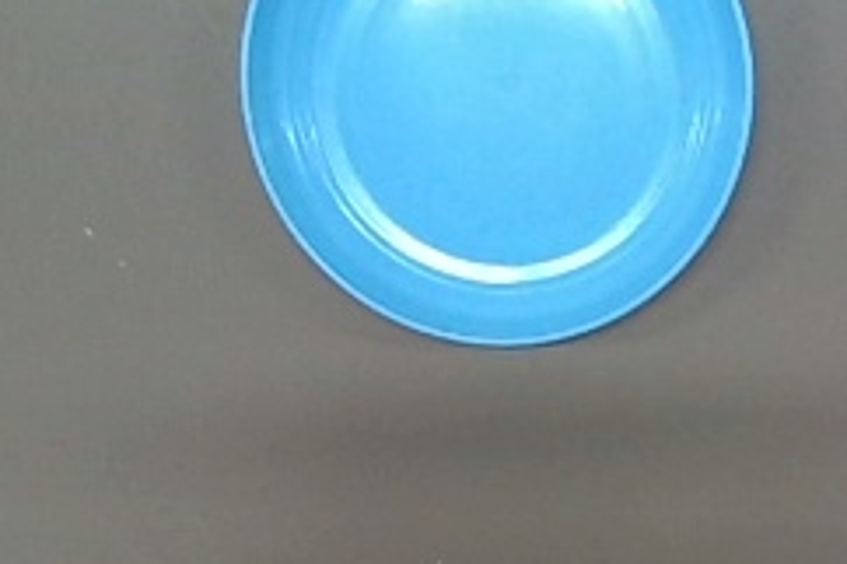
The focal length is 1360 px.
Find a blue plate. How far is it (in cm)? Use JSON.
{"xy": [495, 29], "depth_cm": 53.2}
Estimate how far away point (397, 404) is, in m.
0.581
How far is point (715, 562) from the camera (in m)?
0.604
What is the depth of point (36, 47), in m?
0.537
